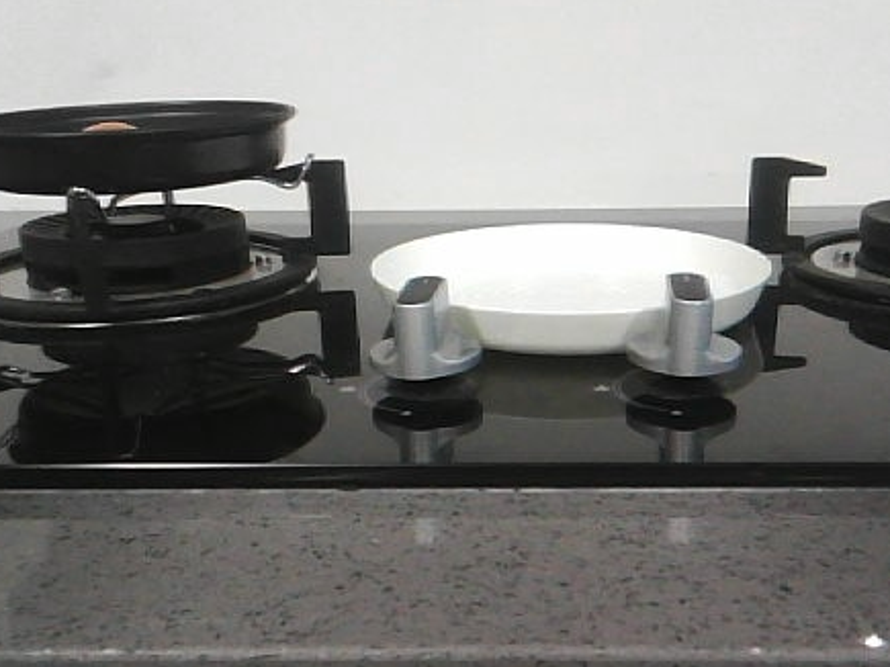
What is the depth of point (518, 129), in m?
0.765
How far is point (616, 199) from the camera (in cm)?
78.1
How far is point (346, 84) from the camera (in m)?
0.756
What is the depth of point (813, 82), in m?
0.750
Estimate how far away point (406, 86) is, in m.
0.756
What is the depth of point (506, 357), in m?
0.406
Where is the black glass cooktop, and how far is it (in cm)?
(344, 387), 84.2 cm
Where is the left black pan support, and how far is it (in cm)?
(283, 295), 49.3 cm
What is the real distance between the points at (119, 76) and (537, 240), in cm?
41.3
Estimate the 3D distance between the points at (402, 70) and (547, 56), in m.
0.109
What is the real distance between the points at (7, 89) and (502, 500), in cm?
67.0
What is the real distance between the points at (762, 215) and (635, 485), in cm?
27.7
